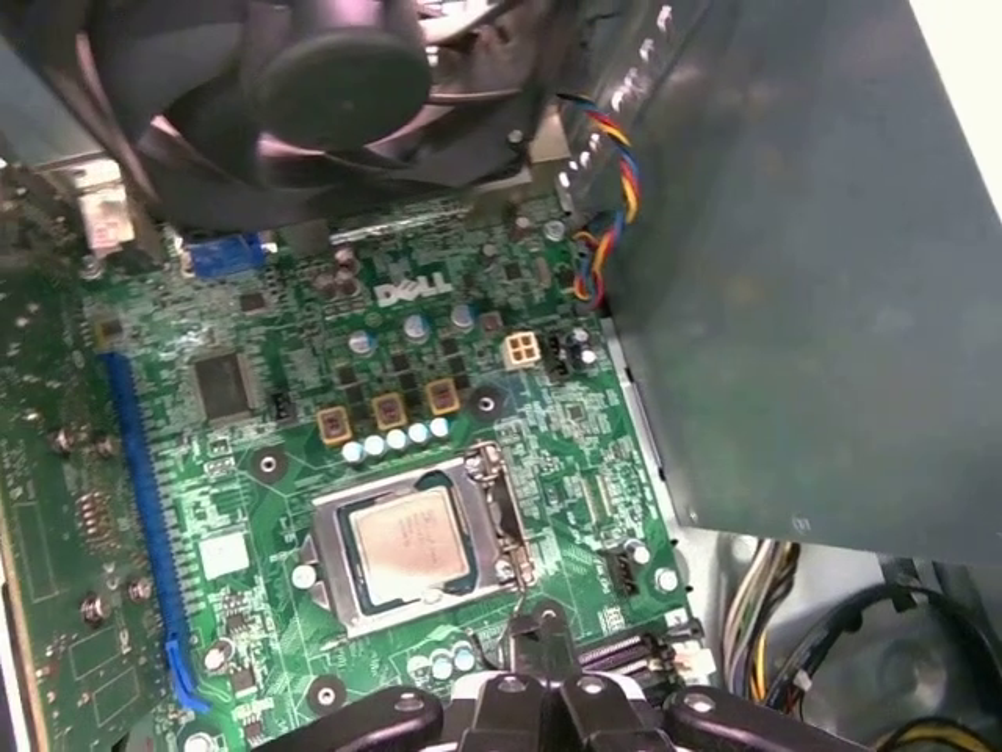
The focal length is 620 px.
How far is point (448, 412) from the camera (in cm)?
21.0
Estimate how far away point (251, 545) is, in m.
0.20
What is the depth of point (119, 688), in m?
0.15
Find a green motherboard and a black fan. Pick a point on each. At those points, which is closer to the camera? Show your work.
Green motherboard: pixel (398, 364), depth ~ 21.4 cm
Black fan: pixel (255, 113), depth ~ 11.8 cm
Comparison: 11.8 < 21.4
Closer to the camera: black fan
